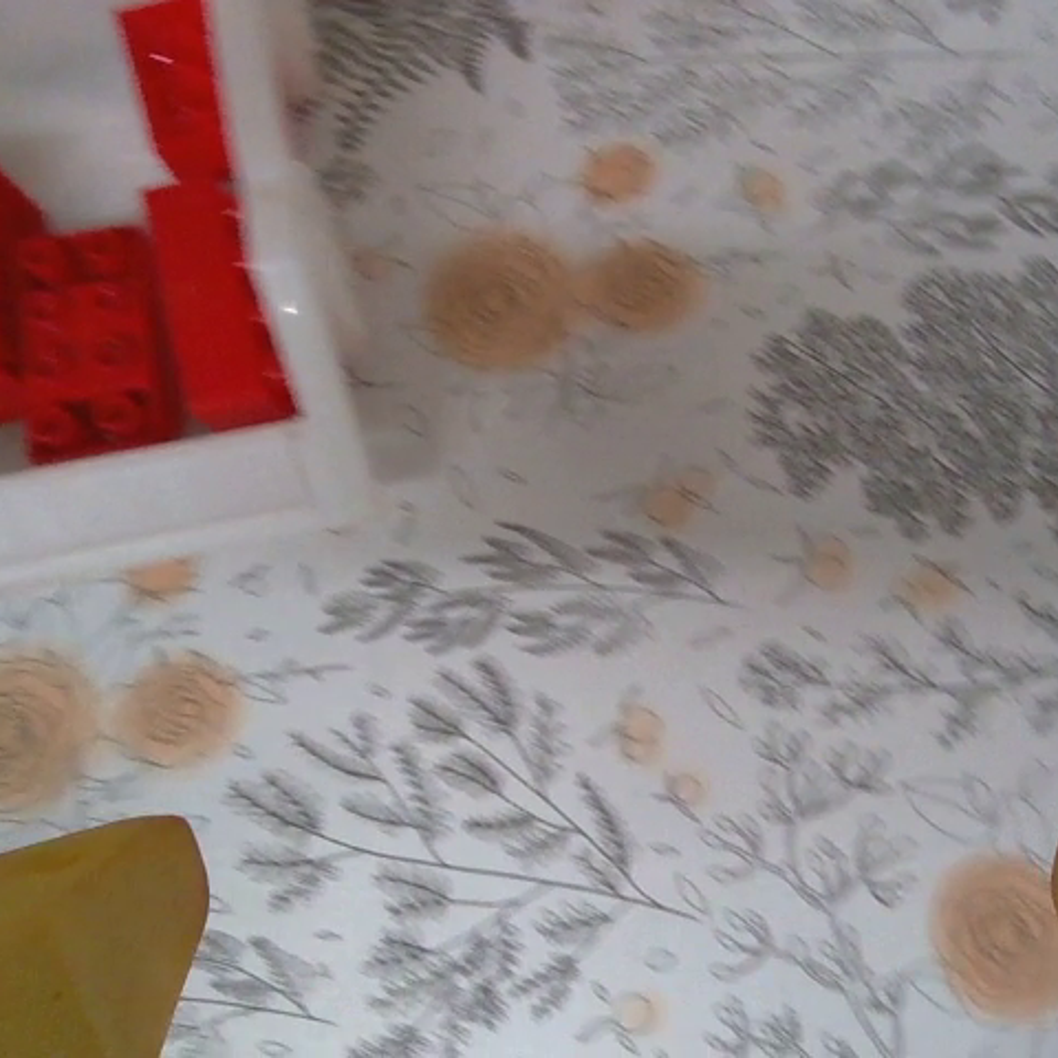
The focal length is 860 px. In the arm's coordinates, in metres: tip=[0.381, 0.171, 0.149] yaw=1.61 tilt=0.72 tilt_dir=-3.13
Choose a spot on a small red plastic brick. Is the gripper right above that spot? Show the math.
Small red plastic brick: at (166, 34)
Going straight down, the gripper lands at: (614, 810)
Offset right in the image ~ -0.125 m
Offset up in the image ~ 0.211 m
Image right, in the arm's axes = (cos(yaw), sin(yaw)) = (cos(1.61), sin(1.61)) = (-0.039, 0.999)
Image up, in the arm's axes = (-sin(yaw), cos(yaw)) = (-0.999, -0.039)
Move = offset right * image right + offset up * image up = -0.125 * (-0.039, 0.999) + 0.211 * (-0.999, -0.039) = (-0.206, -0.133) m
New position = tip + move = (0.381, 0.171) + (-0.206, -0.133) = (0.175, 0.038) m
Length of the move = sqrt((-0.206)**2 + (-0.133)**2) = 0.245 m
Lined up (within 0.02 m)? 0.245 >= 0.02, so no
